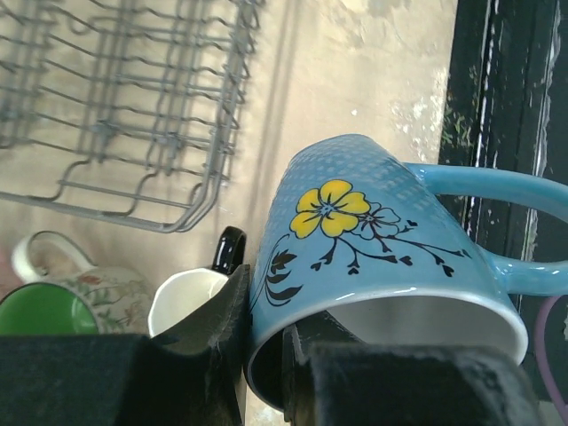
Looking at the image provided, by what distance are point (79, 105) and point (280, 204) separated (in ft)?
1.26

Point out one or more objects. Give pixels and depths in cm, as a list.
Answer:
- blue mug (374,223): 10.0 cm

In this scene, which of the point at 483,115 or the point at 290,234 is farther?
the point at 483,115

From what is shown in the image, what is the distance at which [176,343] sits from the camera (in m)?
0.07

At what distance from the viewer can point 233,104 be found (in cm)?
38.7

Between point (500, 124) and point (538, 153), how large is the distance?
49 millimetres

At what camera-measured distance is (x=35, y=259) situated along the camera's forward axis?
0.40 meters

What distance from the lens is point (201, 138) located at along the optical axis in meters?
0.39

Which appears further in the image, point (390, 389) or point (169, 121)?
point (169, 121)

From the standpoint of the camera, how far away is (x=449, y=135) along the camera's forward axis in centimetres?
37.6

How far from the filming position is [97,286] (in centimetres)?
31.5

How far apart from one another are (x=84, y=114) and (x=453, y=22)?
431 mm

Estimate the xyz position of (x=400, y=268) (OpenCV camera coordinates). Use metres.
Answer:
(0.028, 0.013, 0.086)

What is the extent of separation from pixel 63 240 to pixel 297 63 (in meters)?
0.32

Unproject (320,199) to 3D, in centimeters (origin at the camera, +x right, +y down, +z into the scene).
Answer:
(1.1, -0.6, 11.7)

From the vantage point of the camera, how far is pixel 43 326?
34.6 cm

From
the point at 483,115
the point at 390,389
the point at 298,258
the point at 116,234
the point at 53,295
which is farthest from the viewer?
the point at 116,234

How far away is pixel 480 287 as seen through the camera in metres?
0.09
